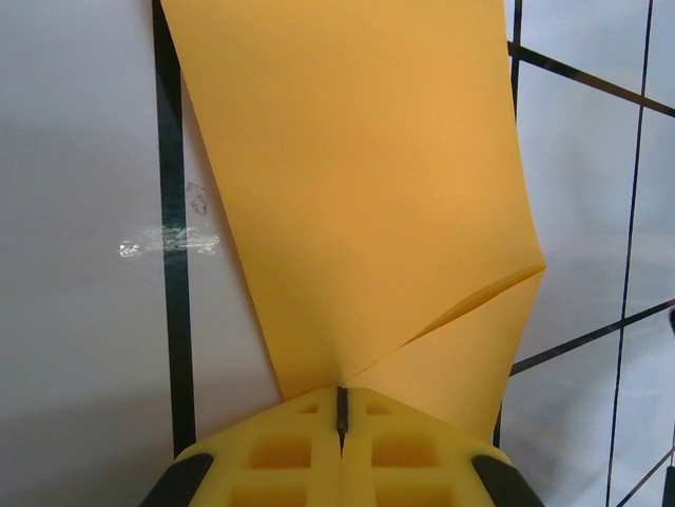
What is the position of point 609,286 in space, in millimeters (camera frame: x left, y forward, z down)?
(-119, 180, 13)

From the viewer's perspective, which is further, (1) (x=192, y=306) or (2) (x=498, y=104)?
(2) (x=498, y=104)

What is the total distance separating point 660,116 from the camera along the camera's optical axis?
195 millimetres

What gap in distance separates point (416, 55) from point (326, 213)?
0.045 metres

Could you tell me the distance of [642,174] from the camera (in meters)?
0.189

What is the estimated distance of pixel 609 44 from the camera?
157 millimetres

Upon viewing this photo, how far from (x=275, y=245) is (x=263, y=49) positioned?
3.6cm

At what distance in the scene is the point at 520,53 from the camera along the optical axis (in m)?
0.124

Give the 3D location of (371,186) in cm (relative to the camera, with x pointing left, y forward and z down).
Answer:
(-0.8, 9.5, -1.6)

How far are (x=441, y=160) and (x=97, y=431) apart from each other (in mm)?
94

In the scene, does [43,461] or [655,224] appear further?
[655,224]

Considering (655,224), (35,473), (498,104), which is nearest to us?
(35,473)

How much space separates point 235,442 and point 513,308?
99mm

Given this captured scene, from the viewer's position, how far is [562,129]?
0.143 meters

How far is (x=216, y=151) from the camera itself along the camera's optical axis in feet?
0.241

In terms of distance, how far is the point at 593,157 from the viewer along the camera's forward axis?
0.159 metres

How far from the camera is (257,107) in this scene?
77mm

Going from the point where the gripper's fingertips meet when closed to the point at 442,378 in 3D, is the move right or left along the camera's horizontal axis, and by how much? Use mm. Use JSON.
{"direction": "right", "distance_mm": 28}

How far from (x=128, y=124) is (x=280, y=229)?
1.25 inches

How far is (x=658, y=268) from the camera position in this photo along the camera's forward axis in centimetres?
21.5

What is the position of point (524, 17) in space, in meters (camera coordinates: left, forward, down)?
(-0.057, 0.124, -0.071)

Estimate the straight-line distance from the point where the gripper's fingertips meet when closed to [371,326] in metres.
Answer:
0.019

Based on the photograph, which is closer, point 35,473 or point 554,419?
point 35,473

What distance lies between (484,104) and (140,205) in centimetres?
9.4

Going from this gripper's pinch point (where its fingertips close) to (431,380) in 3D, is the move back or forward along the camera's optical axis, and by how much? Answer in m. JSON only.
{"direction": "forward", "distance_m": 0.019}

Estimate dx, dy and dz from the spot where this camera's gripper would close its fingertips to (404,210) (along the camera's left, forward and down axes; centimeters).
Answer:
(-1.5, 0.8, -4.5)

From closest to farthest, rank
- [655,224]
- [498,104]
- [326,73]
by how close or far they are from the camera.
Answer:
[326,73]
[498,104]
[655,224]
